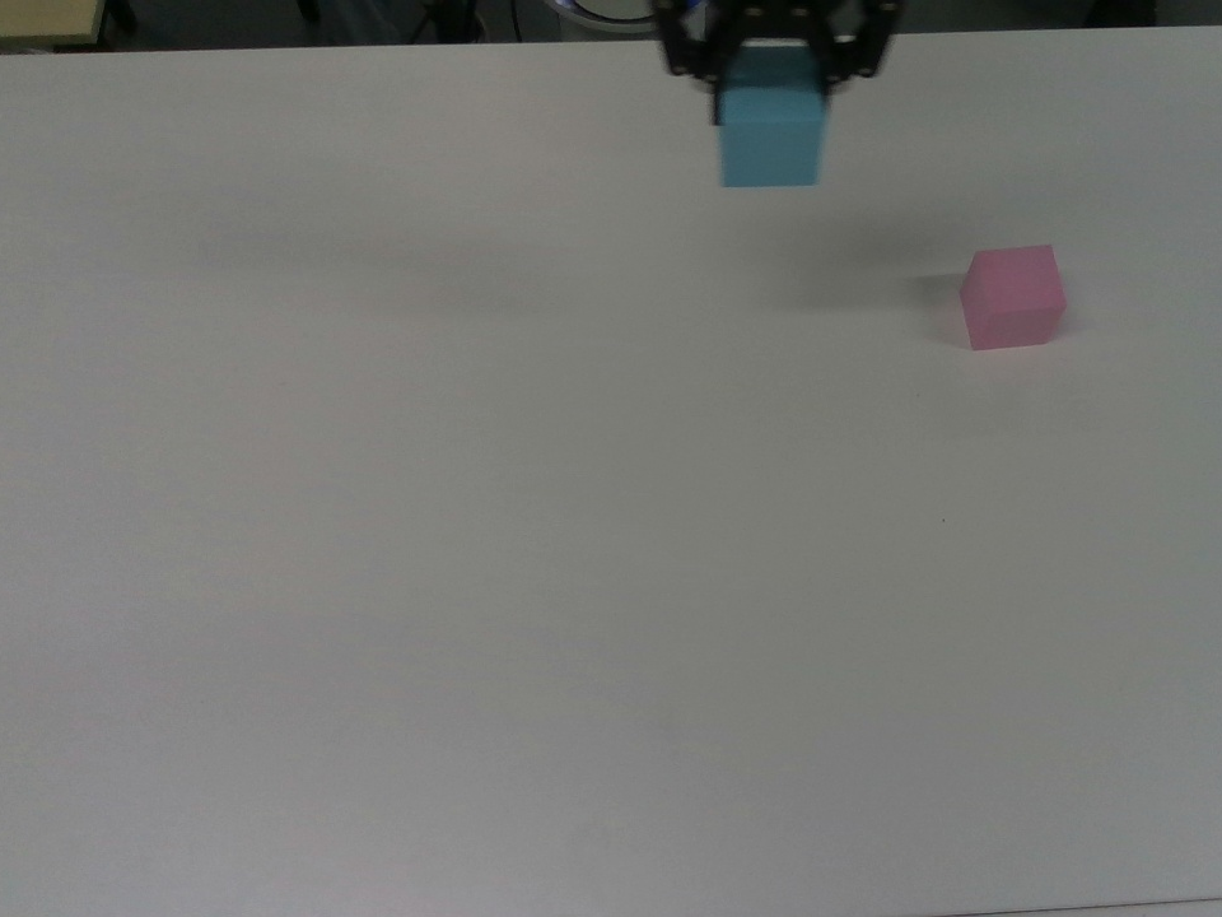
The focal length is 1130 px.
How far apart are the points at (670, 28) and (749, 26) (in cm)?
4.5
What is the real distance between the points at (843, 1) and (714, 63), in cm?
8.2
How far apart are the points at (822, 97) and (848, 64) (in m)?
0.027
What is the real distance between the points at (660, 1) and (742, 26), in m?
0.047
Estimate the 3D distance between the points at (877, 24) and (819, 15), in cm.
3.4
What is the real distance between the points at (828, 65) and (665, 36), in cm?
9.6
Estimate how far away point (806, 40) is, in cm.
63.7
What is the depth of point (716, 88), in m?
0.677
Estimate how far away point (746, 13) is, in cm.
61.7
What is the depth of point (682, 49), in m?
0.648
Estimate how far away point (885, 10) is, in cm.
62.5
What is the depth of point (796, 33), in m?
0.640
